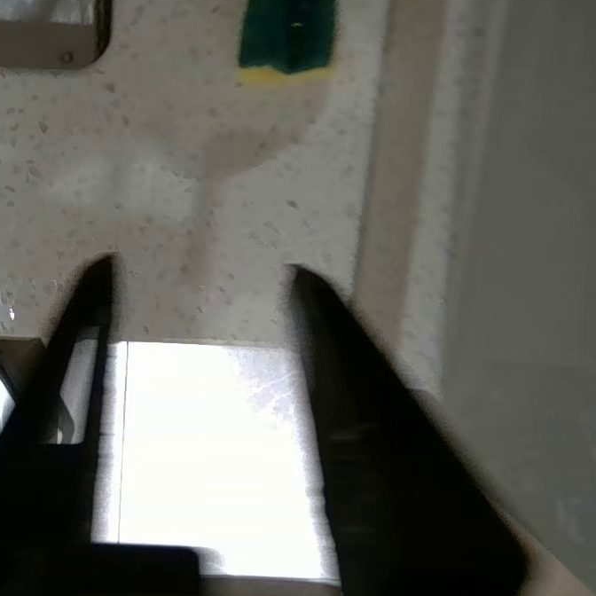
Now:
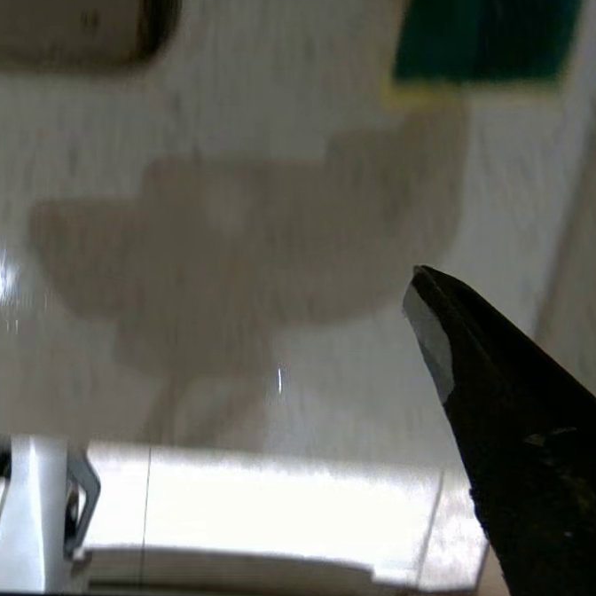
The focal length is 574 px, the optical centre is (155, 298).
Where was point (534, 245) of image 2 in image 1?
[350, 177]
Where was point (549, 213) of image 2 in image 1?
[356, 155]
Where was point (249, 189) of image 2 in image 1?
[161, 145]
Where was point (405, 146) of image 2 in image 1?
[261, 114]
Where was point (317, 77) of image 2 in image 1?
[200, 71]
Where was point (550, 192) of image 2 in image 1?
[355, 141]
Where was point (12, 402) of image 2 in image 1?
[2, 304]
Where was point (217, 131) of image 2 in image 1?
[138, 107]
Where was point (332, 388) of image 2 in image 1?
[228, 285]
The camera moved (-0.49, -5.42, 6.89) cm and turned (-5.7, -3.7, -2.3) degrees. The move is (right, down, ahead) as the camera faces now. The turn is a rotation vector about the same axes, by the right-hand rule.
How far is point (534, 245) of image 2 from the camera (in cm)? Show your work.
Same point in image 1: (350, 177)
Lens distortion: small
With the camera's turn undone = (350, 177) rotated by (5.7, 3.7, 2.3) degrees = (404, 121)
Shift in x = 404 − 534 = -130 px
Pixels from centre = 404 − 155 = 249 px
Depth = (focal length × move right − pixels from centre × move ahead) ÷ shift = (574 × (-0.49) − 249 × 6.89) ÷ (-130) = (-281.26 − 1715.61) ÷ (-130) = -1996.87 ÷ (-130) = 15.4 cm
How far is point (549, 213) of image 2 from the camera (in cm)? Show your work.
Same point in image 1: (356, 155)
Lens distortion: small
With the camera's turn undone = (356, 155) rotated by (5.7, 3.7, 2.3) degrees = (413, 97)
Shift in x = 413 − 549 = -136 px
Pixels from centre = 413 − 155 = 258 px
Depth = (focal length × move right − pixels from centre × move ahead) ÷ shift = (574 × (-0.49) − 258 × 6.89) ÷ (-136) = (-281.26 − 1777.62) ÷ (-136) = -2058.88 ÷ (-136) = 15.1 cm
